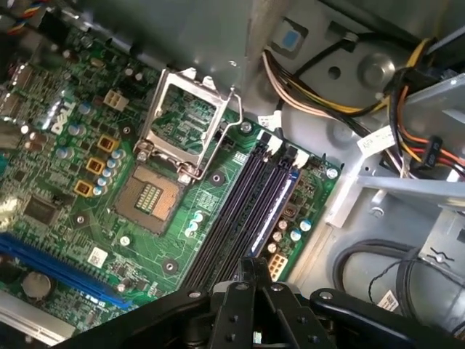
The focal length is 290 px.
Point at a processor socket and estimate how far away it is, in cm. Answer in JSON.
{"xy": [149, 197], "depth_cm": 21.3}
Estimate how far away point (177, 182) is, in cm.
21.1
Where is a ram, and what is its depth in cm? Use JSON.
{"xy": [283, 190], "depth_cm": 19.2}
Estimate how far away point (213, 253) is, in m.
0.209
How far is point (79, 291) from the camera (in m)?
0.215
